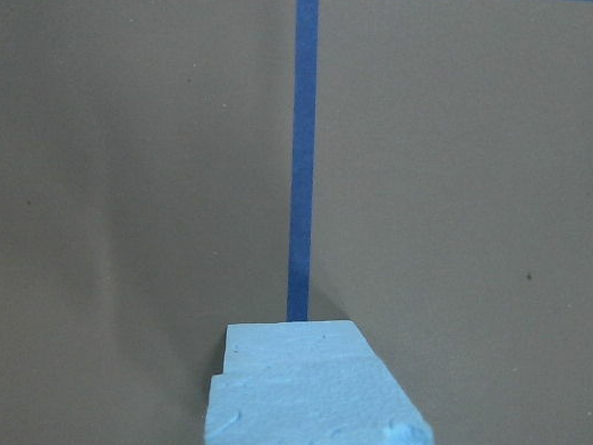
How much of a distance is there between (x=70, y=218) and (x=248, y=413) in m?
0.13

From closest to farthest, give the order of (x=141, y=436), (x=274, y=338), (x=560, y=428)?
(x=274, y=338) → (x=141, y=436) → (x=560, y=428)

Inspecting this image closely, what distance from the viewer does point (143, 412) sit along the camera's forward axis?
244 mm

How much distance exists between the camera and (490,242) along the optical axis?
25.5cm

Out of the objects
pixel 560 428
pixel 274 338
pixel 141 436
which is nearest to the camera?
pixel 274 338

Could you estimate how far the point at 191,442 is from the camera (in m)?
0.25

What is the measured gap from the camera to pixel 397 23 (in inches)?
9.41

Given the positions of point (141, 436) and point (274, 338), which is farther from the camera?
point (141, 436)

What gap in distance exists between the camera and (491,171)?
25.1 centimetres

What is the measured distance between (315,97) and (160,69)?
0.228ft

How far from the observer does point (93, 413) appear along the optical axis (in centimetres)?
24.1

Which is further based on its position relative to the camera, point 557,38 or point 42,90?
point 557,38

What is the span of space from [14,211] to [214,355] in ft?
0.36

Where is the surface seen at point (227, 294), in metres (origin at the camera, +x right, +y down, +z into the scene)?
(-0.032, 0.033, 0.243)

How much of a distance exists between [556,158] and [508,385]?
11.3 centimetres

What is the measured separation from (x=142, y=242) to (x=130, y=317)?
0.115 ft

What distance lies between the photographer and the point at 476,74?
9.67 inches

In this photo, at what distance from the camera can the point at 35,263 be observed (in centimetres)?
23.2

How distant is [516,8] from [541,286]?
132 mm

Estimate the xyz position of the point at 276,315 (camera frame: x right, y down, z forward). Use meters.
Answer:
(-0.010, 0.043, 0.246)

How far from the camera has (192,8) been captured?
22.8 cm

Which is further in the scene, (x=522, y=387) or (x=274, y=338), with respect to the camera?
(x=522, y=387)

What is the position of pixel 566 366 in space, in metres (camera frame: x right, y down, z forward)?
(0.135, 0.072, 0.265)
